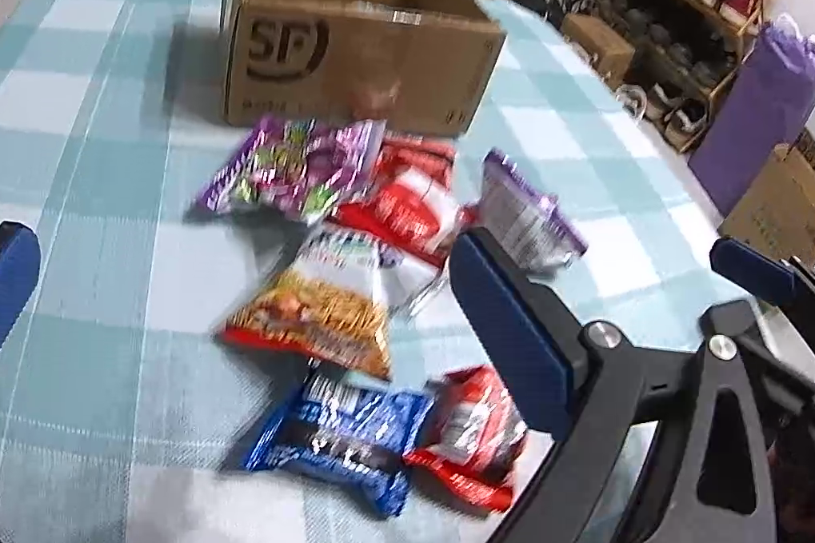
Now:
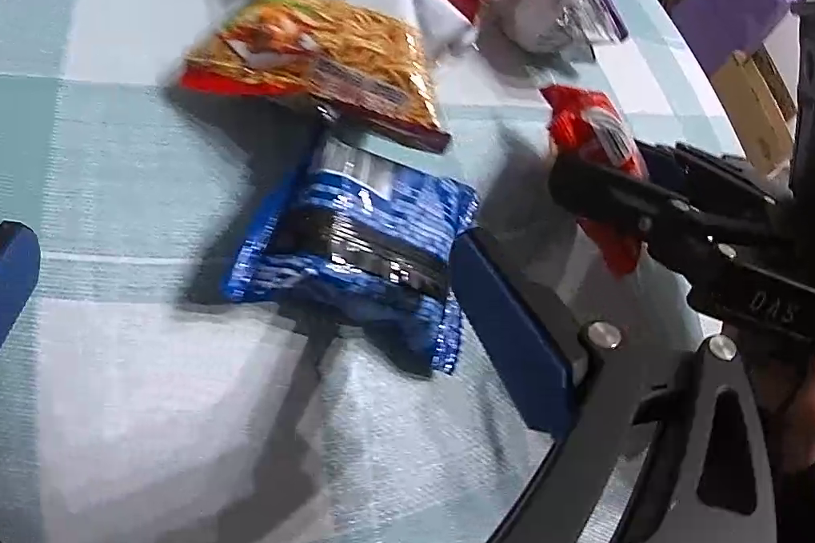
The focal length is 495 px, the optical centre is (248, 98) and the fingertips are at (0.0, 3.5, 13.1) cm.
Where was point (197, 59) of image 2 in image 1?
[235, 320]
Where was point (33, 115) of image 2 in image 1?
[125, 351]
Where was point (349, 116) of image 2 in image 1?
[329, 363]
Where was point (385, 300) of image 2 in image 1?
[347, 473]
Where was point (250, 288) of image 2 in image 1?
[261, 463]
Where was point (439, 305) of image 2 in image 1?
[387, 475]
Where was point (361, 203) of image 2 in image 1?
[331, 418]
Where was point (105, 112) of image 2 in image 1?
[174, 351]
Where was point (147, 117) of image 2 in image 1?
[202, 354]
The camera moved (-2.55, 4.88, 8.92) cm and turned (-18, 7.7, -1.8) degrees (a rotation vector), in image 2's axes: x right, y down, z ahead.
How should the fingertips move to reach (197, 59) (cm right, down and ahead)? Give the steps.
Match in image 1: (235, 320)
Lens distortion: too large to triangulate
Depth by eye ≈ 16.3 cm
Right of the camera = (x - centre x) × depth / focal length = (197 - 248) × 16.3 / 495 = -1.7 cm
Down from the camera = (y - centre y) × depth / focal length = (59 - 98) × 16.3 / 495 = -1.3 cm
From the fingertips = (right, down, depth) - fingertips = (-1.7, -1.3, 16.3) - (0.0, 3.5, 13.1) = (-1.7, -4.8, 3.2) cm
Would closing now pinch that exact spot? no
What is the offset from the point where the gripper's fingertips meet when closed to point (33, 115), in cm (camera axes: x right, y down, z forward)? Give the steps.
Match in image 1: (125, 351)
Lens distortion: too large to triangulate
Depth by eye ≈ 15.7 cm
Right of the camera ≈ -7.3 cm
Down from the camera ≈ 0.6 cm
From the fingertips = (right, down, depth) - fingertips = (-7.3, 0.6, 15.7) - (0.0, 3.5, 13.1) = (-7.3, -2.9, 2.6) cm
Would closing now pinch that exact spot? no
